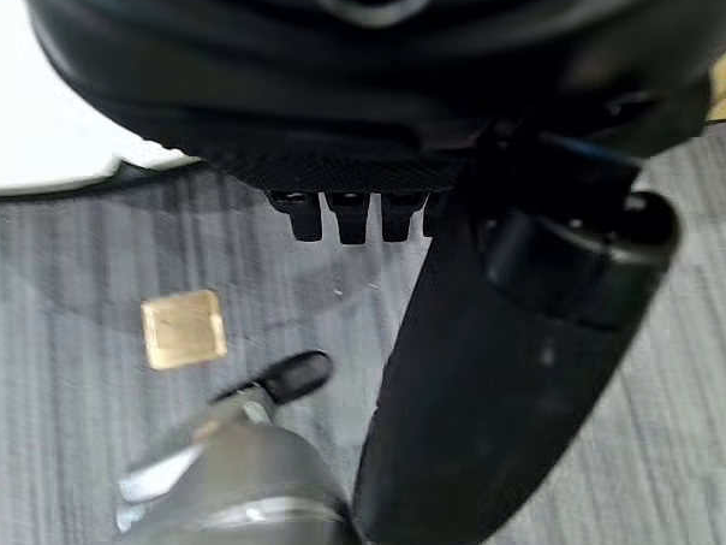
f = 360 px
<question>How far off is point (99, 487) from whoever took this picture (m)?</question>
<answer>It's about 0.588 m away.</answer>
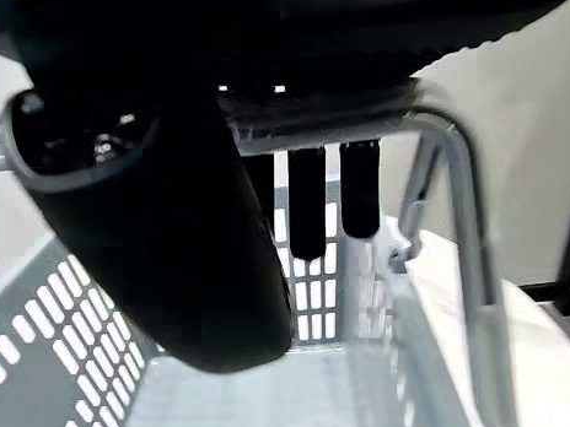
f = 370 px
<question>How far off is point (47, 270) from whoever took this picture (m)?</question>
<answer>It's about 0.270 m away.</answer>
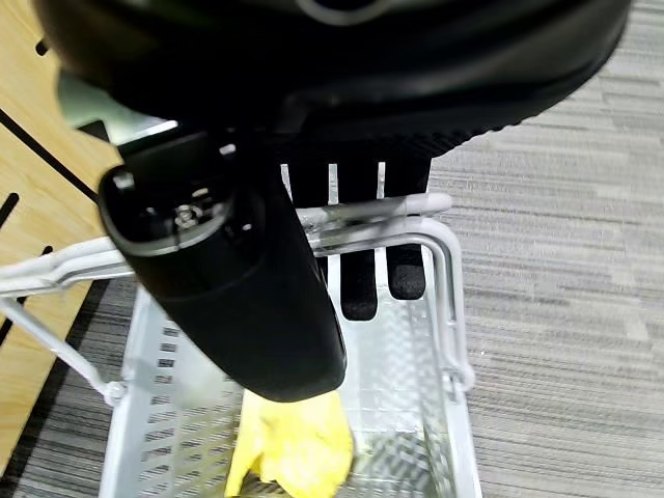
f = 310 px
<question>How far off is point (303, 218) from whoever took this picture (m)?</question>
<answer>It's about 0.105 m away.</answer>
